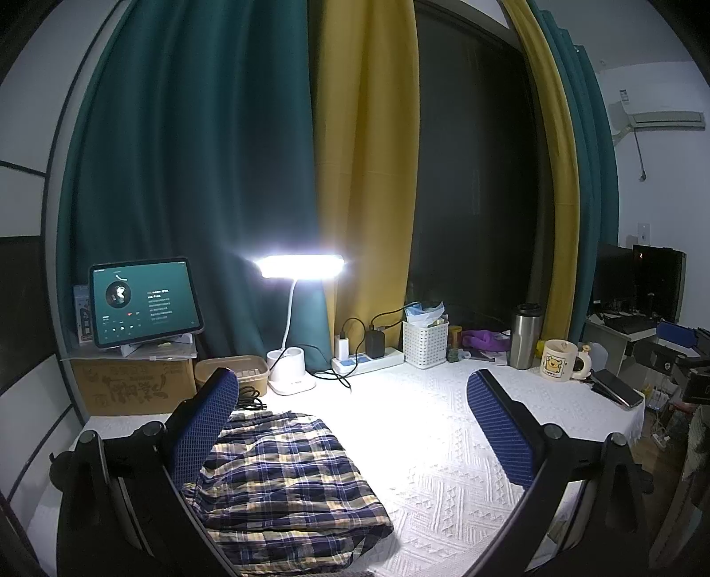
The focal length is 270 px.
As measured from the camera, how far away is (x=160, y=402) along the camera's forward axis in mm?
398

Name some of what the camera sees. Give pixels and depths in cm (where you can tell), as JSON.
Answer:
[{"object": "lit desk lamp", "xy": [290, 355], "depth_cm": 61.3}, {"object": "phone", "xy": [617, 388]}, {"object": "white textured table cover", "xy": [421, 444], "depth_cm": 40.0}]

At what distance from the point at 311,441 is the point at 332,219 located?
414 mm

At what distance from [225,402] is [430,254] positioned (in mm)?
809

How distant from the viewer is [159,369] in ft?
1.29

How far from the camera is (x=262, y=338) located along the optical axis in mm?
618

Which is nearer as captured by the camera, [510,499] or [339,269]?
[510,499]

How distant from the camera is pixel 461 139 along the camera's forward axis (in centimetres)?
80.6

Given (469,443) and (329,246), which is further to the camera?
(329,246)

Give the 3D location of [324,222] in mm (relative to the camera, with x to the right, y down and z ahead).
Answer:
(-62, -144, 534)

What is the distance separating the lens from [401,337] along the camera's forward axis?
756 mm

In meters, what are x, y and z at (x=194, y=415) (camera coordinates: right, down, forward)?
(-0.054, 0.041, 0.072)

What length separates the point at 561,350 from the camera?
565mm

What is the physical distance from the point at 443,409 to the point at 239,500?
16.43 inches

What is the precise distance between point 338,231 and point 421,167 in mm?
430

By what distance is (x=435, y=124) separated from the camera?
77.4 centimetres

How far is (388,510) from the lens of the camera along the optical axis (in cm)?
26.6

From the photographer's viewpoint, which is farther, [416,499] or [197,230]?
[197,230]
